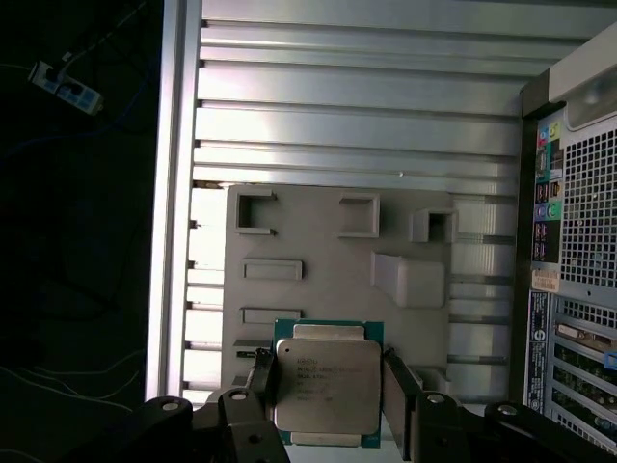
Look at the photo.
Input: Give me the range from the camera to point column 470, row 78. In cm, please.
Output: approximately 37.2 centimeters
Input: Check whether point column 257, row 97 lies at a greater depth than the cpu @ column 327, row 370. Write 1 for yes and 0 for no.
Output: 1
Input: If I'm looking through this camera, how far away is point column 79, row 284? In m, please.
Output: approximately 1.215 meters
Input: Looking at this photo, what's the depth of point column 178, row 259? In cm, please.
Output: approximately 37.5 centimeters
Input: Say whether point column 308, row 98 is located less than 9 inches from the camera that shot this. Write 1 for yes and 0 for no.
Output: 0
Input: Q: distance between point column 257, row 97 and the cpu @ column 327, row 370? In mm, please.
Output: approximately 300 millimeters
